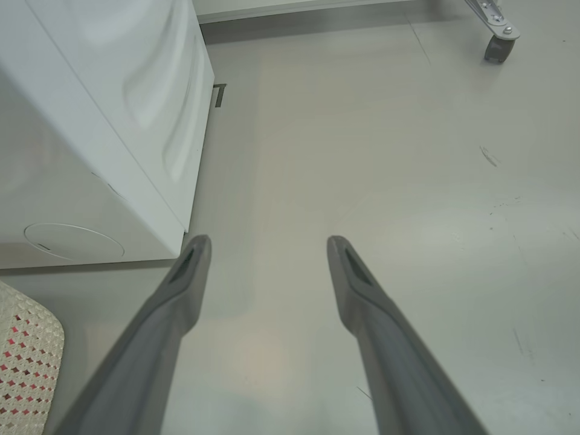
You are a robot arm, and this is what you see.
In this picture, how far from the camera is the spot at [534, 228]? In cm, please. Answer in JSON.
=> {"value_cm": 42.1}
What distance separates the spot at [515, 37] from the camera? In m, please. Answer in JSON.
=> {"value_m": 0.626}
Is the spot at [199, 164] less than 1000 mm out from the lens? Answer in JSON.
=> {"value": true}
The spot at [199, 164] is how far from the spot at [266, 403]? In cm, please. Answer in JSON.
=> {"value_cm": 41.1}
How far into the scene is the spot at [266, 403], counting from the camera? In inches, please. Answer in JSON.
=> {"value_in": 12.1}
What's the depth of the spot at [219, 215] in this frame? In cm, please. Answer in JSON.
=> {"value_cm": 48.1}
